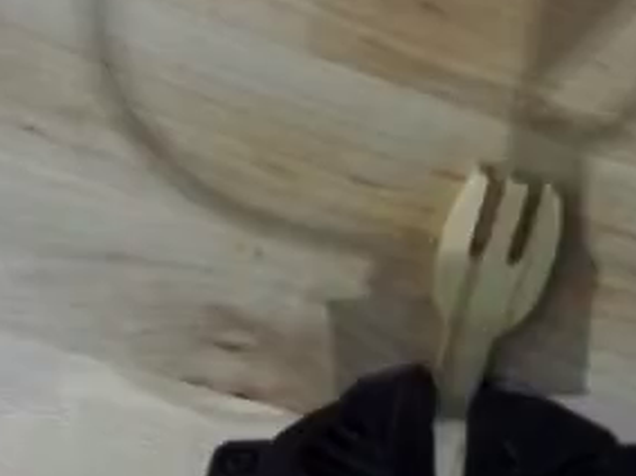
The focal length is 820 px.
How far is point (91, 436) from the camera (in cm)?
22.2
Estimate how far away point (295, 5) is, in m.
0.158
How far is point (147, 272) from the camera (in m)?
0.193
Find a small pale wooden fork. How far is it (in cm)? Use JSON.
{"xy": [506, 216], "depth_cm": 17.4}
